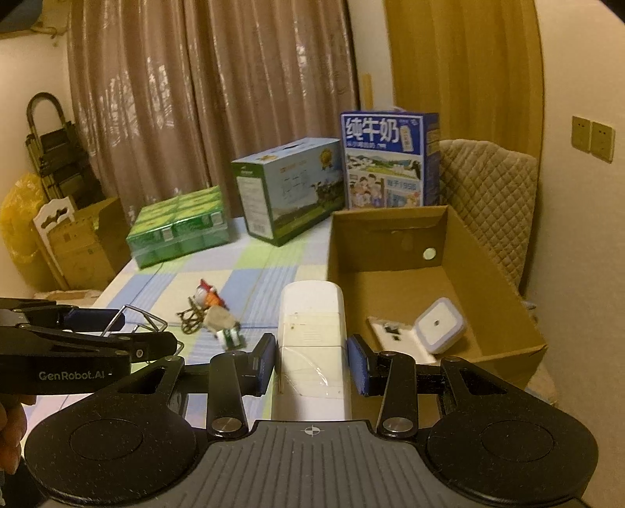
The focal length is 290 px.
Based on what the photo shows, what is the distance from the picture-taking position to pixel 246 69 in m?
1.300

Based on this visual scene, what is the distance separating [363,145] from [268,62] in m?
1.038

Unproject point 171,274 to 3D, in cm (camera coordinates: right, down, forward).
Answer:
(-33.4, 1.2, 63.9)

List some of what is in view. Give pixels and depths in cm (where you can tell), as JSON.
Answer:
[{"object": "cardboard box", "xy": [504, 352]}, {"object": "white remote", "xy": [313, 332], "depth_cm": 14.3}]

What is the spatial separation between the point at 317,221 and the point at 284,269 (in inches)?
8.46

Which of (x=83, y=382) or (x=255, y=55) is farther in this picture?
(x=255, y=55)

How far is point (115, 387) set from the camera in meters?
0.062

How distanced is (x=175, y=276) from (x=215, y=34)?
1.374m

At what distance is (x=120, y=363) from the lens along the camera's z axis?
11.2 cm

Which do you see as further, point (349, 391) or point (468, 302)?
point (468, 302)

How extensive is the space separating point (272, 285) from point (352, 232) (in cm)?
18.5

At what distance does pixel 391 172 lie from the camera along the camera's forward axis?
25.13 inches

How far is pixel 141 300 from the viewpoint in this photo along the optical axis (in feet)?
1.855

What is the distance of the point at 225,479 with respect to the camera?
0.041 metres

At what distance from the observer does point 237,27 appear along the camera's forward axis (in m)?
1.149

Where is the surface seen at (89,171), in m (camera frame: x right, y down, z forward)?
(-1.617, -0.713, 1.578)

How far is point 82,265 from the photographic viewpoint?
112.1 centimetres
